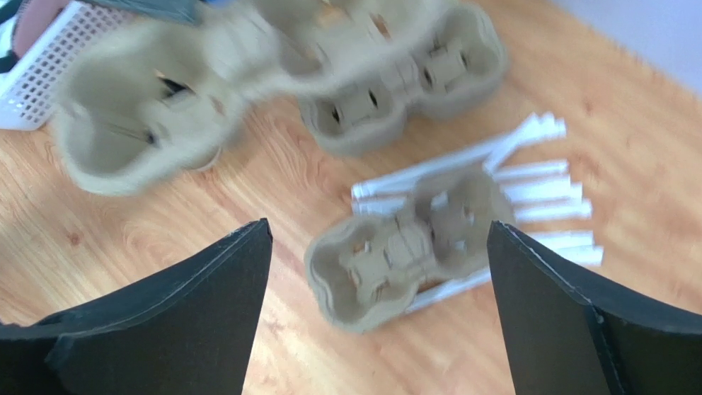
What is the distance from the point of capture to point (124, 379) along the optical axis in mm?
68

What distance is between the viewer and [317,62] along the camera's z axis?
0.251 metres

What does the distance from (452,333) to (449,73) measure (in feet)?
0.896

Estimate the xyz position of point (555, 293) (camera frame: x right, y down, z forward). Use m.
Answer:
(0.040, 0.019, 0.087)

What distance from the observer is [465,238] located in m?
0.476

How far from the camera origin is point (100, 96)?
0.260 m

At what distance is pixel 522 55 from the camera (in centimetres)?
52.5

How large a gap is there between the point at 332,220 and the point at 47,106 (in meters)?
0.379

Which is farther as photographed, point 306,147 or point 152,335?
point 306,147

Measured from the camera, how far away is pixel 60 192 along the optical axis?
0.570 metres

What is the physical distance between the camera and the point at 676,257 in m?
0.453

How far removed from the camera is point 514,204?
19.13 inches

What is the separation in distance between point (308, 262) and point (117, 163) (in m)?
0.248

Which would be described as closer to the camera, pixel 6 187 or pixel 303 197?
pixel 303 197

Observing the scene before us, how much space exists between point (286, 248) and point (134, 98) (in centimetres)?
27.5

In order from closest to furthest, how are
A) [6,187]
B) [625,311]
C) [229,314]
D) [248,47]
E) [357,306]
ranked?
[625,311], [229,314], [248,47], [357,306], [6,187]

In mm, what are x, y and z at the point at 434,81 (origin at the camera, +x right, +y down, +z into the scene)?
(90, -125, 481)

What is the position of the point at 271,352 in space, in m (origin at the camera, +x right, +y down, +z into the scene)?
(-0.083, 0.163, 0.494)

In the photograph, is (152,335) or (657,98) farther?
(657,98)

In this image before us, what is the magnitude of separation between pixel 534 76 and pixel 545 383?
1.614 feet

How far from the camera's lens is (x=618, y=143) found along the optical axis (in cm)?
48.6

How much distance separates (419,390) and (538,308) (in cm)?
40.5

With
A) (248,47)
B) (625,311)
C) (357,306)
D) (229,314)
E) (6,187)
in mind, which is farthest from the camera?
(6,187)
